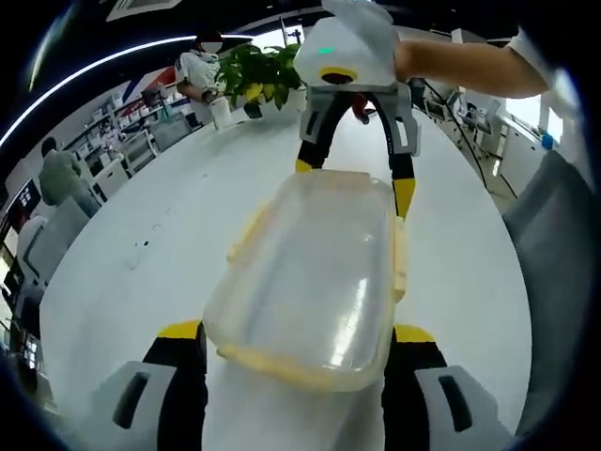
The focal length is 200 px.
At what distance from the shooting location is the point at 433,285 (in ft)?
0.534

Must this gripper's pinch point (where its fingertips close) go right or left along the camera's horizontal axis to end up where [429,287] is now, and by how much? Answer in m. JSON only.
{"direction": "right", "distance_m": 0.137}

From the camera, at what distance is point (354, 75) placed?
10.2cm

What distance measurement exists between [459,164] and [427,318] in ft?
1.246

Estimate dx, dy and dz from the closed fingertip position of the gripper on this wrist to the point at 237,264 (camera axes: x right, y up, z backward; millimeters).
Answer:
(-36, 30, 1)

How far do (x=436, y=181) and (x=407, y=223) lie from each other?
0.462 feet

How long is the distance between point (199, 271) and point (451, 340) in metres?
0.286

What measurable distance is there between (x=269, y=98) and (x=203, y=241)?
46.4 cm

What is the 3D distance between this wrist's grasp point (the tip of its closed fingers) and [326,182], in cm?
10.6

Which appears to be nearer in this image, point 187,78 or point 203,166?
point 203,166

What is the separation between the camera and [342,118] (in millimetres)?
583

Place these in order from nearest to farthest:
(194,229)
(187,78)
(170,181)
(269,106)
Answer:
(194,229)
(170,181)
(269,106)
(187,78)

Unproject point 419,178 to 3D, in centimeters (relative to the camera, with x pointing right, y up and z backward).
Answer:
(21.4, 9.4, -28.8)

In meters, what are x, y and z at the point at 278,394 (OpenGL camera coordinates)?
(-0.014, -0.130, -0.121)

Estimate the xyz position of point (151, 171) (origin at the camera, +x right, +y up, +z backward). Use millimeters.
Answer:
(-558, 239, -591)

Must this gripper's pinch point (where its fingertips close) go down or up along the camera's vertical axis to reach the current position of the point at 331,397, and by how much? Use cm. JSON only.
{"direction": "down", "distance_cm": 7.8}

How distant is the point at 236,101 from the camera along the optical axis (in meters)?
0.597

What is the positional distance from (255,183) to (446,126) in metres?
3.180

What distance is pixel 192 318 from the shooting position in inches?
7.06

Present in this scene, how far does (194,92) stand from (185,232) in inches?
54.16

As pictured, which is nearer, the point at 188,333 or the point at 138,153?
the point at 188,333

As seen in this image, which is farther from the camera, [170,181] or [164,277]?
[170,181]

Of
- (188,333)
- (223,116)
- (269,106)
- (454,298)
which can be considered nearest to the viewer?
(188,333)

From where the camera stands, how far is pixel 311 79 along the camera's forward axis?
11.5cm

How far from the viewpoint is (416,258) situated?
0.619 ft

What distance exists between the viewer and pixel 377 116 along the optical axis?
58.1cm

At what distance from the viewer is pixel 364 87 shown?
125 millimetres
